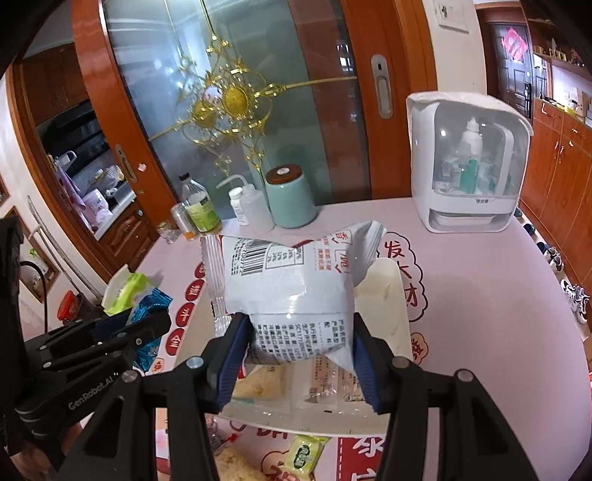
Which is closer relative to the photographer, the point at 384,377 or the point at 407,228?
the point at 384,377

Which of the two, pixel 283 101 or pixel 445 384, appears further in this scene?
pixel 283 101

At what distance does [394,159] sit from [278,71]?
360 millimetres

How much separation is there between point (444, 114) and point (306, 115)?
0.324 metres

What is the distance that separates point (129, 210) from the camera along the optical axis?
50.73 inches

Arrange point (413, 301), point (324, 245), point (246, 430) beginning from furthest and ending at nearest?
point (413, 301), point (246, 430), point (324, 245)

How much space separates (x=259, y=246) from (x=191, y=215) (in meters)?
0.547

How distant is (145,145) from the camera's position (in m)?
0.544

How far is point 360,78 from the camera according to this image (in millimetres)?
417

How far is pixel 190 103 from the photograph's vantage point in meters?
0.494

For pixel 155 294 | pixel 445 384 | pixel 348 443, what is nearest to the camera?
pixel 445 384

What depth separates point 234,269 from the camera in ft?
0.386

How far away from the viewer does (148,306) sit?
0.154 m

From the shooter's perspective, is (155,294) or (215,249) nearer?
(215,249)

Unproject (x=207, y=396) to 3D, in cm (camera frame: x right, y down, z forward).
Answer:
(-2.9, 5.0, 5.9)

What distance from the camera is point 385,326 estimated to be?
0.326 m

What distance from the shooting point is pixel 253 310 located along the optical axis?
0.104m

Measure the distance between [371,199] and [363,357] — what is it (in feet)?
2.024

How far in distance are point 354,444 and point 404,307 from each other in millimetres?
197

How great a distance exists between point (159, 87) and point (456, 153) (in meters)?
0.729

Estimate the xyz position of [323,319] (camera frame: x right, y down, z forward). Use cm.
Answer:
(1.1, 3.2, 9.0)

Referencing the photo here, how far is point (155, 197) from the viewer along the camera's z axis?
2.216ft

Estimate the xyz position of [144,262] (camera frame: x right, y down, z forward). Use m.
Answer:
(-0.498, 0.062, 0.640)
